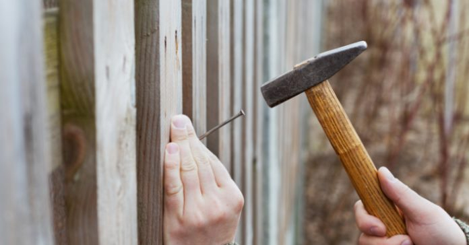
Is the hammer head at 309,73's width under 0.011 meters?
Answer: No
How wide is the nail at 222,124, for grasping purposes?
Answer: 0.003 meters
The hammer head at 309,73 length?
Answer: 0.116 meters
